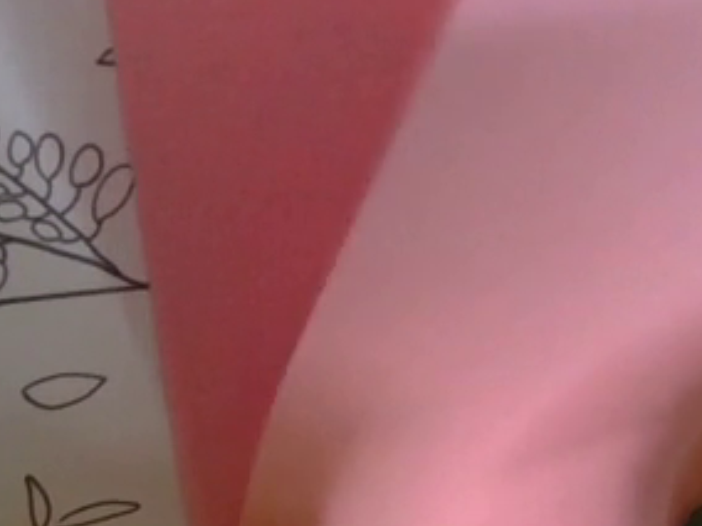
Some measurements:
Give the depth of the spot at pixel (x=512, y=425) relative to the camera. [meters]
About 0.099 meters.

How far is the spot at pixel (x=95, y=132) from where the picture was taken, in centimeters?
Roughly 7.4 centimeters from the viewpoint.

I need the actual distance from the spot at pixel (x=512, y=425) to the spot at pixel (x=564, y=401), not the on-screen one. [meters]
Best guess: 0.007 meters.

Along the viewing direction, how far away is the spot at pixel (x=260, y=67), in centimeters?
Approximately 7.8 centimeters.

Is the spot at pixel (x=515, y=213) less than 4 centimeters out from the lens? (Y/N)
N

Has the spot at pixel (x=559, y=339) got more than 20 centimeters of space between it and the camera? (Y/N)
N

